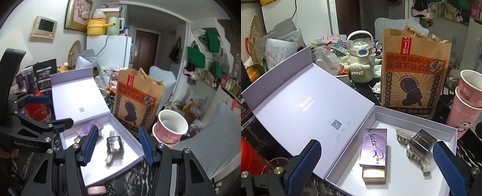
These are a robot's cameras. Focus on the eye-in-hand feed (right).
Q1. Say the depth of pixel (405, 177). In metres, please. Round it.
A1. Its depth is about 0.25 metres.

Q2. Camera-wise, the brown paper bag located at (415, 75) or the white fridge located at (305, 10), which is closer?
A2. The nearer one is the brown paper bag.

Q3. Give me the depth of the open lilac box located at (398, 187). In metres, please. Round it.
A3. 0.23 metres.

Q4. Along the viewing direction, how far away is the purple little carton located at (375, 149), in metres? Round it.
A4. Roughly 0.26 metres from the viewpoint.

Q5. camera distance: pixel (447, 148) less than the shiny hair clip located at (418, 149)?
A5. yes

